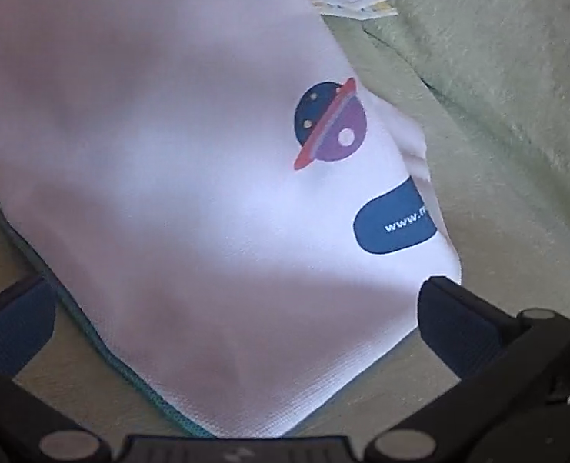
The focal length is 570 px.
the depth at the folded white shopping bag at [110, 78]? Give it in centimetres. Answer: 18.7
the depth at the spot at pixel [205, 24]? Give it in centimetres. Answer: 19.8
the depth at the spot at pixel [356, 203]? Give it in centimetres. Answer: 22.5
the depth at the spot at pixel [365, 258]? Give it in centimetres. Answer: 23.3
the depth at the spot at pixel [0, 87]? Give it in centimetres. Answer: 18.0
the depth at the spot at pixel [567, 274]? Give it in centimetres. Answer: 32.2
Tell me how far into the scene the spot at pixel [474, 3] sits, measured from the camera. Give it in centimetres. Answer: 39.9
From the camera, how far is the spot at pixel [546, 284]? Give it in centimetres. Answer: 30.3
